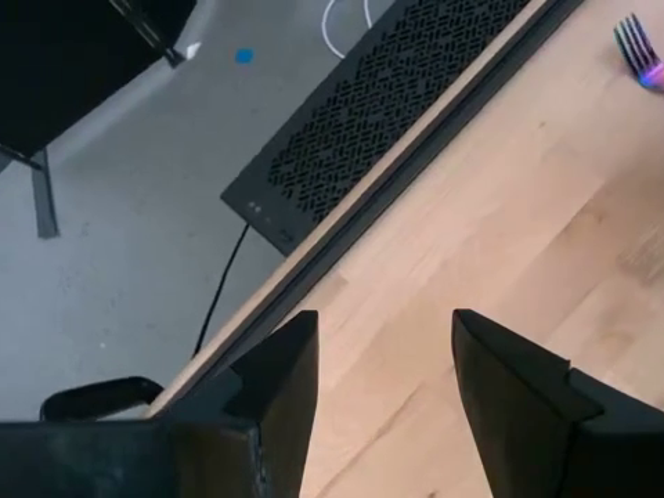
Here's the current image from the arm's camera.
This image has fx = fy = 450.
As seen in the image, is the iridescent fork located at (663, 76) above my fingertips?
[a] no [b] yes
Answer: b
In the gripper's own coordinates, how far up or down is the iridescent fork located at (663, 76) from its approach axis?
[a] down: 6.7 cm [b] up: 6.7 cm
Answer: b
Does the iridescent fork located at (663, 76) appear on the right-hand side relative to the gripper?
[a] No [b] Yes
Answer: b
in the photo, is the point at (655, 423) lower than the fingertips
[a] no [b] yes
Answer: b
